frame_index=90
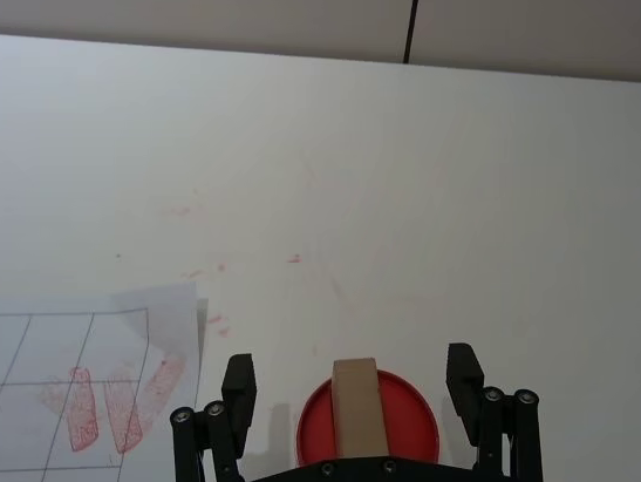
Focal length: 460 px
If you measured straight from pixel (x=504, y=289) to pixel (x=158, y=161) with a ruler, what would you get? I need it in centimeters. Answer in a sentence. The Euclidean distance from pixel (x=504, y=289) to pixel (x=158, y=161) measures 24.1 cm.
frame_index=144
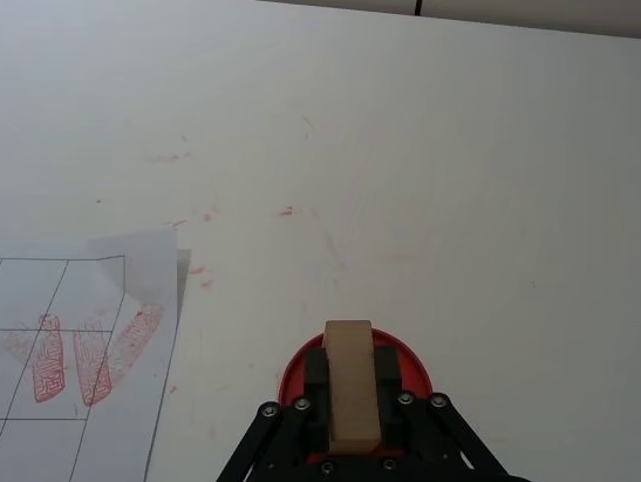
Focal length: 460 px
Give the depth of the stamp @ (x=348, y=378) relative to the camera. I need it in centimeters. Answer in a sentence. The distance from the camera to the stamp @ (x=348, y=378) is 16.1 cm.
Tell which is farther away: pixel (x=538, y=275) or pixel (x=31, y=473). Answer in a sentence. Between pixel (x=538, y=275) and pixel (x=31, y=473), the more distant from the lens is pixel (x=538, y=275).
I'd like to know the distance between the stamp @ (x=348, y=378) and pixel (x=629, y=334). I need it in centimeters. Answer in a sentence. Pixel (x=629, y=334) lies at a distance from the stamp @ (x=348, y=378) of about 15.1 cm.
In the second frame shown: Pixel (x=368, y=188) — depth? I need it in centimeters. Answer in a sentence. Relative to the camera, pixel (x=368, y=188) sits at a depth of 26.5 cm.
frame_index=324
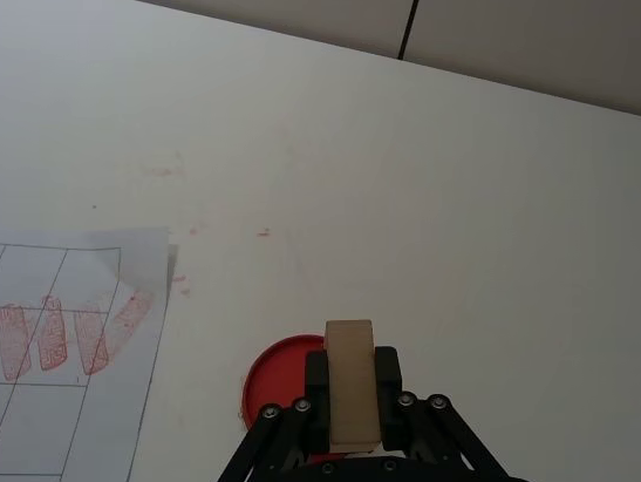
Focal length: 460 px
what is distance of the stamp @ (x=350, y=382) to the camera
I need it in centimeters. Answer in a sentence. The range from the camera to the stamp @ (x=350, y=382) is 16.1 cm.
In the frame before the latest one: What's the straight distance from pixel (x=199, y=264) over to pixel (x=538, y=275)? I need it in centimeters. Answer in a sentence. distance from pixel (x=199, y=264) to pixel (x=538, y=275) is roughly 17.4 cm
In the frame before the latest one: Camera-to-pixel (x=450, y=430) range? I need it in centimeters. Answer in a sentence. The depth at pixel (x=450, y=430) is 13.6 cm.
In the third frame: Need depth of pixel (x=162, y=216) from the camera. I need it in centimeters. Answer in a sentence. The distance between the lens and pixel (x=162, y=216) is 28.9 cm.
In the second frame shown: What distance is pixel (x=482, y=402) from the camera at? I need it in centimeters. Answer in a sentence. As far as I can tell, pixel (x=482, y=402) is 19.8 cm from the camera.
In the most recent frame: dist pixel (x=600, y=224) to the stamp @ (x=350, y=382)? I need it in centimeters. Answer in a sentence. Measured in 3D, the distance from pixel (x=600, y=224) to the stamp @ (x=350, y=382) is 26.4 cm.
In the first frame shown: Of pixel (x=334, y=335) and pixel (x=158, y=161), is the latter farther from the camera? Yes.
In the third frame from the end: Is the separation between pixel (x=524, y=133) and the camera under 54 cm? Yes.
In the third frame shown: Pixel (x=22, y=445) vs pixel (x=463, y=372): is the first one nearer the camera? Yes.
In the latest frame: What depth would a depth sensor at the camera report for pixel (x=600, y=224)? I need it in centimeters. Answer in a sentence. The distance between the lens and pixel (x=600, y=224) is 32.8 cm.
